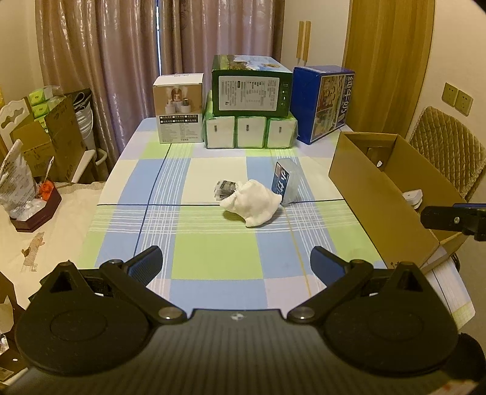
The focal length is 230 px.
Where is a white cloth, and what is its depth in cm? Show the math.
Pixel: (254, 202)
Opposite edges: (236, 189), (271, 217)
Span in the image = √((271 - 236)² + (217 - 189)²) = 45 px
Physical span ≈ 8.7 cm
Depth = focal length × physical span / span in the image = 230 × 8.7 / 45 = 44.5 cm
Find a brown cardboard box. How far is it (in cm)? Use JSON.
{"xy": [372, 190], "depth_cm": 38.8}
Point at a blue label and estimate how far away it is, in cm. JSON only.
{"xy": [281, 177], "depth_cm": 45.1}
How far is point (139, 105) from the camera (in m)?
1.482
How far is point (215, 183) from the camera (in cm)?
52.5
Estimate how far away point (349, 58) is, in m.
0.674
